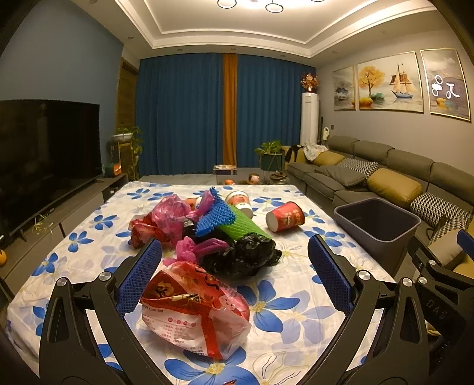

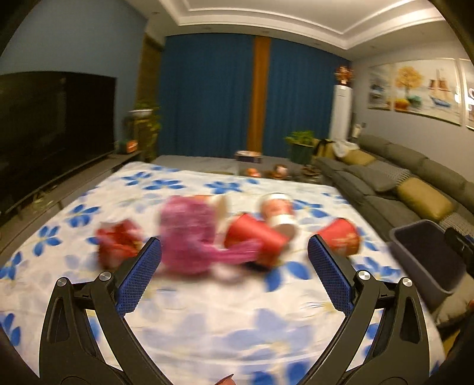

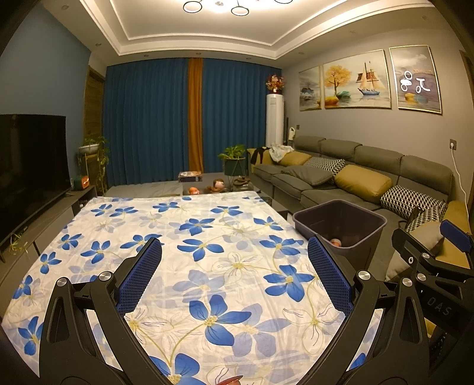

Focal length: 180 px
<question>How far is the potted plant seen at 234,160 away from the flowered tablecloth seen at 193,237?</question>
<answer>I'd say 1120mm.</answer>
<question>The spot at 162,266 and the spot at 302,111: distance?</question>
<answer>3377mm or so.</answer>
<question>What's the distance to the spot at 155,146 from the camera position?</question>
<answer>3092mm, roughly.</answer>
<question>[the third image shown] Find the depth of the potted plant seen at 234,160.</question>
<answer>Depth: 1518mm.</answer>
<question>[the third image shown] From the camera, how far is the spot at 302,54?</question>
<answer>Maybe 2399mm.</answer>
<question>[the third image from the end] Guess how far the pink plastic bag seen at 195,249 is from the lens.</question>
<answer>I'd estimate 296mm.</answer>
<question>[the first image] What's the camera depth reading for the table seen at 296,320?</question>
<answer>I'd say 200mm.</answer>
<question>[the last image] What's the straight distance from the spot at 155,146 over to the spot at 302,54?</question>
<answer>They're about 3230mm apart.</answer>
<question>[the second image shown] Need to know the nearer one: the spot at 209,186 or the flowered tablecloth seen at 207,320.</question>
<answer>It's the flowered tablecloth seen at 207,320.</answer>
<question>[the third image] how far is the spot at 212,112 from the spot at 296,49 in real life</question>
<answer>Around 2005mm, point to point.</answer>
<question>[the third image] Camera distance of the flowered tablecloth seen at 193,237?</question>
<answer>The camera is 467mm from the flowered tablecloth seen at 193,237.</answer>
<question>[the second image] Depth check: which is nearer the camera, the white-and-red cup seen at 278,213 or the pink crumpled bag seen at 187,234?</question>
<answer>The pink crumpled bag, I think.</answer>
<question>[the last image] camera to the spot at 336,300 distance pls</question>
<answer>65mm or so.</answer>
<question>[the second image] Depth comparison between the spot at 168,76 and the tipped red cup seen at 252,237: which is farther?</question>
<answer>The spot at 168,76 is more distant.</answer>
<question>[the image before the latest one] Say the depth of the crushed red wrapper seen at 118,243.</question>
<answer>About 188mm.</answer>
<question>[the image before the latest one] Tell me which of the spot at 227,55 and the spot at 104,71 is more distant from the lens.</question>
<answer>Probably the spot at 227,55.</answer>
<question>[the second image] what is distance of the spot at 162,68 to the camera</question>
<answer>Depth: 2647mm.</answer>
